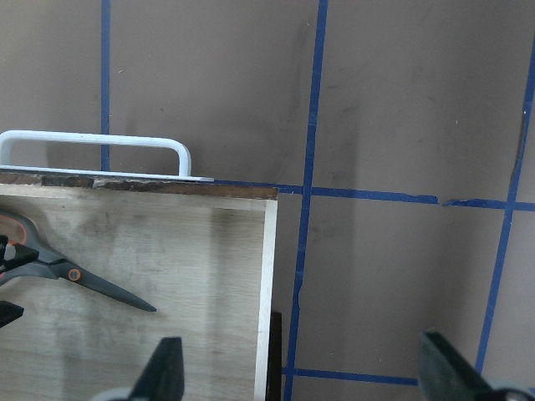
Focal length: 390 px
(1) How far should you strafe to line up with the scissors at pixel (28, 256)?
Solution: Left: 21.3 cm.
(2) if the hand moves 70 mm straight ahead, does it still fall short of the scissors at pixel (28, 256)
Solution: Yes.
